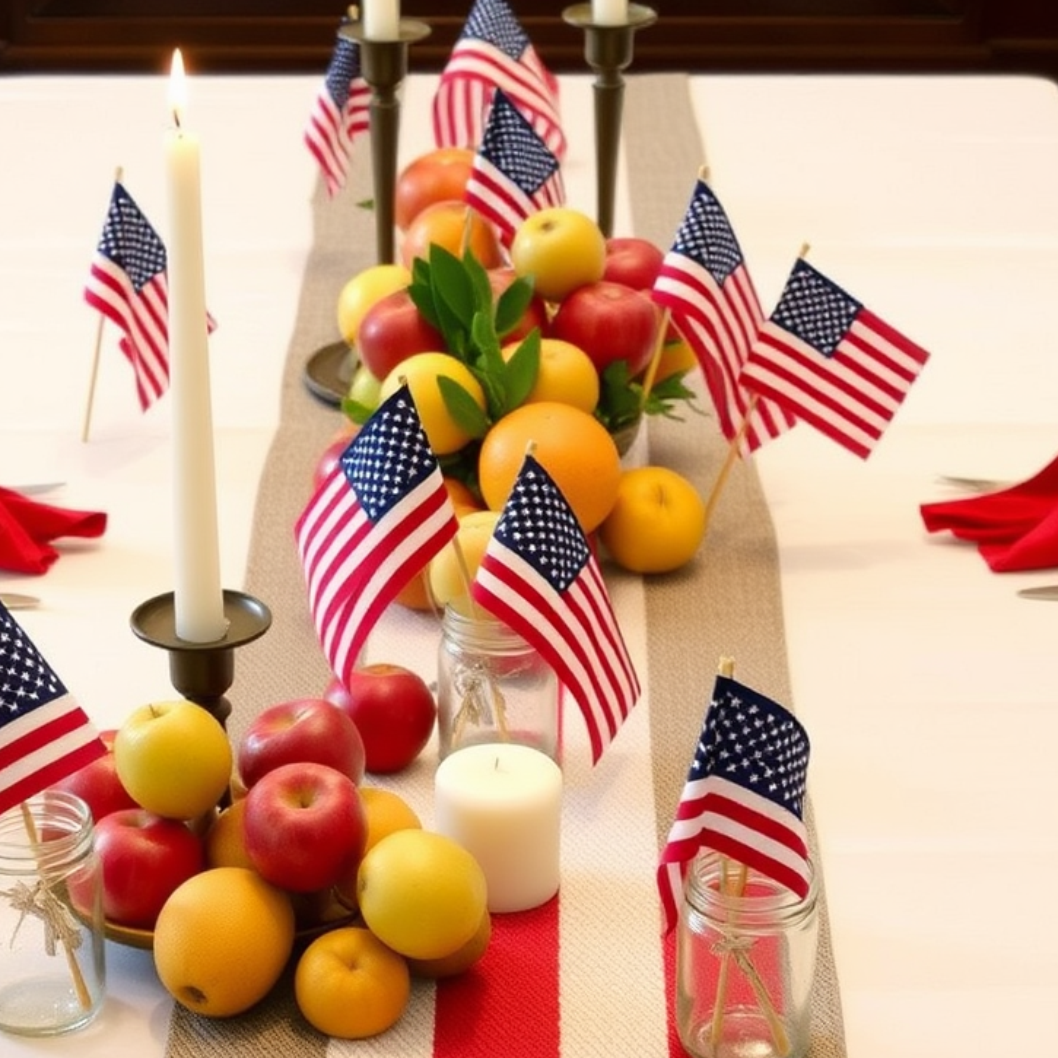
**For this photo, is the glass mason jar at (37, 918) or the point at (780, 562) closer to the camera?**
glass mason jar at (37, 918)

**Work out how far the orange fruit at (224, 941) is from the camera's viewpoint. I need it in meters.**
1.60

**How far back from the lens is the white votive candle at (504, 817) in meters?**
1.68

